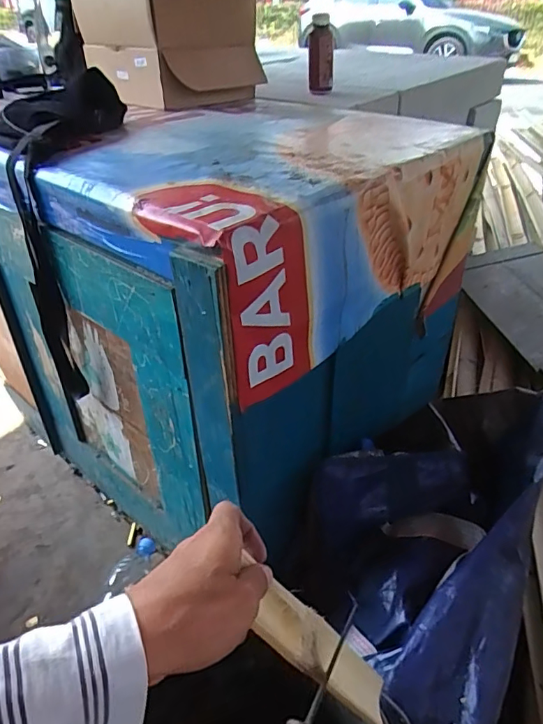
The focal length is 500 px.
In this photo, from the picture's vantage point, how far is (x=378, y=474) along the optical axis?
0.74 meters

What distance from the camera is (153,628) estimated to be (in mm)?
265

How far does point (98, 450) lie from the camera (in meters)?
1.05

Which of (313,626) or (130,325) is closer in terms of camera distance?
(313,626)

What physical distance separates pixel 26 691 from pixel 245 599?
11.7cm

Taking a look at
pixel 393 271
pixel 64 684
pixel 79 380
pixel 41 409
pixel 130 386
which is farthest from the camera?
pixel 41 409

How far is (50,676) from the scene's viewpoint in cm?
24.2

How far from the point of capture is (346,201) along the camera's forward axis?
568 millimetres

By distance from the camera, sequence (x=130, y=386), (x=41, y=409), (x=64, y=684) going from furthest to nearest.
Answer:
(x=41, y=409) → (x=130, y=386) → (x=64, y=684)

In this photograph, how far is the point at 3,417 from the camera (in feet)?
4.63

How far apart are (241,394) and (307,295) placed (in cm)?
13.7

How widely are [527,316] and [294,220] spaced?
36.70 inches

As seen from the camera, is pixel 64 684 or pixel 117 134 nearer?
pixel 64 684

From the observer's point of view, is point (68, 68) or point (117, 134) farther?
point (68, 68)

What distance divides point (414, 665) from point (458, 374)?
801mm

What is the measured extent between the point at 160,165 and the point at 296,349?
1.019ft

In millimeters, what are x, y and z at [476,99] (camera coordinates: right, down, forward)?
(571, -734, 1378)

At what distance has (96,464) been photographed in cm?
107.9

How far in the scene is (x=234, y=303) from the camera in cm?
50.2

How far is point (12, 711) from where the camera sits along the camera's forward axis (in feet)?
0.78

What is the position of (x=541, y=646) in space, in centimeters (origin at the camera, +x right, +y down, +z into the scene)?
(36.7, 38.8, 67.9)

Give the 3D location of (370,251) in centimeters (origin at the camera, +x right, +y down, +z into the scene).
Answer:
(12.8, -14.4, 64.4)

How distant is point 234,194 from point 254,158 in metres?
0.15
